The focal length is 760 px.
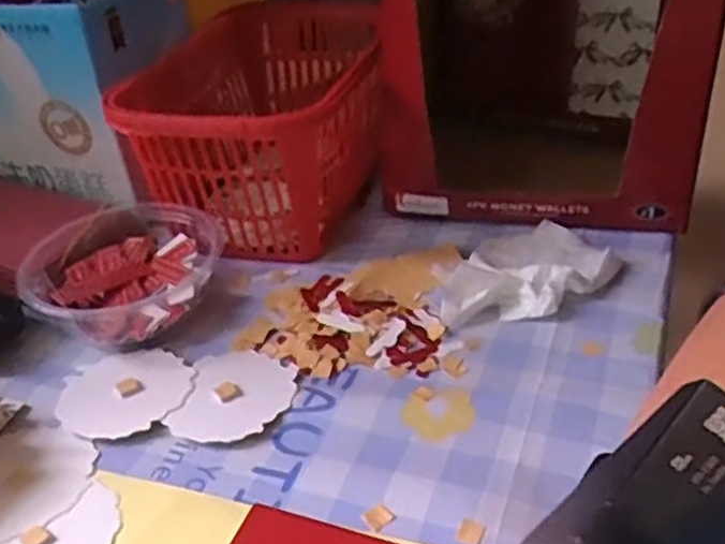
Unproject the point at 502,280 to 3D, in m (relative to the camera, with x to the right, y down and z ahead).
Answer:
(0.081, 0.005, 0.440)

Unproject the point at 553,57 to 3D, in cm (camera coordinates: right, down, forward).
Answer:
(15.0, -16.8, 59.3)

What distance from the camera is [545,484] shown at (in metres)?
0.34

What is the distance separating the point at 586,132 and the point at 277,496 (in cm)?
40.1

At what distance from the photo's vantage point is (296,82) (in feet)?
2.13

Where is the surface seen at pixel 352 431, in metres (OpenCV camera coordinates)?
(-0.005, 0.078, 0.372)

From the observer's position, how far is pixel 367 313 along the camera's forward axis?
438 mm

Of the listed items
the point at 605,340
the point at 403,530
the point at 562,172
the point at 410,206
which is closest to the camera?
the point at 403,530

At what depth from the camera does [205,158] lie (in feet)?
1.52

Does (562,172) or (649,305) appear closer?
(649,305)

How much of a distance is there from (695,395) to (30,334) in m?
0.39

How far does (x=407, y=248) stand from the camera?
20.39 inches

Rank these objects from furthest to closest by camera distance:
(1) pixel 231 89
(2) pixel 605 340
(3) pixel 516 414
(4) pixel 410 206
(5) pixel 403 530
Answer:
(1) pixel 231 89 → (4) pixel 410 206 → (2) pixel 605 340 → (3) pixel 516 414 → (5) pixel 403 530

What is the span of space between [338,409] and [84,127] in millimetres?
282

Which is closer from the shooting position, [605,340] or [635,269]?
[605,340]

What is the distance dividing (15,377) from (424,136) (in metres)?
0.28

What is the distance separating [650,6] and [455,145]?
0.682 ft

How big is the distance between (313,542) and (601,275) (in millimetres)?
232

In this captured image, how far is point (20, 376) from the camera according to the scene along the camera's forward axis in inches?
16.94

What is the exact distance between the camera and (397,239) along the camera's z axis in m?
0.52

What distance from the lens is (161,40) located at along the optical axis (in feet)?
1.78

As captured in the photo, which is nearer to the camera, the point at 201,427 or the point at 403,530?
the point at 403,530

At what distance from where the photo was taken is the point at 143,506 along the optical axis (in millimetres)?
348
